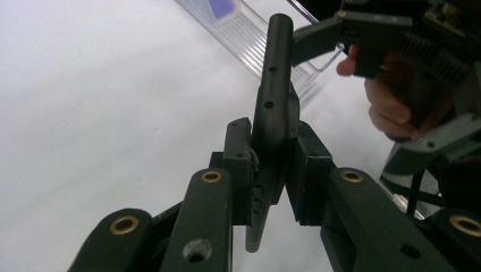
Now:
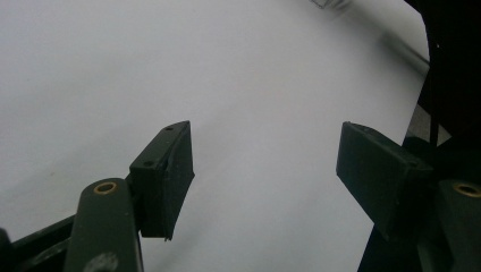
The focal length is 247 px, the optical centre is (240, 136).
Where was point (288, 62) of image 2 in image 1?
hidden
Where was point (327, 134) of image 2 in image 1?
[272, 256]
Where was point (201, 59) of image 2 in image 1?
[155, 188]
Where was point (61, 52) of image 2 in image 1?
[14, 205]
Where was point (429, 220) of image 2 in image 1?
on the gripper
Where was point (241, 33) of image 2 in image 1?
[199, 149]
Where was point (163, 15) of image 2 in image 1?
[124, 140]
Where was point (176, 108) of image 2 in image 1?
hidden
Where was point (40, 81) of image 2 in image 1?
out of view
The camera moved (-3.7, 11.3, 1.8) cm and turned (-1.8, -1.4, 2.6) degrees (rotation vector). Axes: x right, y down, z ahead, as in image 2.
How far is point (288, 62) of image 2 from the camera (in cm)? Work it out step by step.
In image 1: hidden, so can't triangulate
Depth by eye ≈ 25.7 cm
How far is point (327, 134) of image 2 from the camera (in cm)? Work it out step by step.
In image 1: (272, 256)
Lens distortion: small
Without the rotation = (272, 256) rotated by (1.8, 1.4, -2.6) degrees = (283, 245)
Parallax in y = 245 - 134 = 111 px
Pixels from centre = 245 - 136 = 109 px
Depth = (focal length * move down - pixels from centre * move ahead) / parallax = (247 * 11.3 - 109 * 1.8) / 111 = (2791.1 - 196.2) / 111 = 2594.9 / 111 = 23.4 cm
